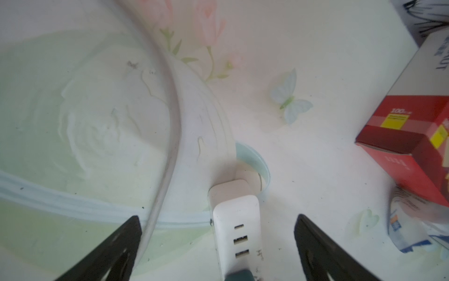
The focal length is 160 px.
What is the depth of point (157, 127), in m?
0.13
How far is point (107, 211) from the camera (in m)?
0.13
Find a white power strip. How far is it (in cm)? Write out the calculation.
Position in the image: (233, 201)
Endpoints: (215, 233), (260, 225)
Size in the image = sqrt((260 - 215)^2 + (233 - 225)^2) = 46 px
True size ≈ 4.0 cm
Distance from the camera = focal length * true size / size in the image = 160 * 4.0 / 46 = 13.9 cm
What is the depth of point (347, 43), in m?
0.15
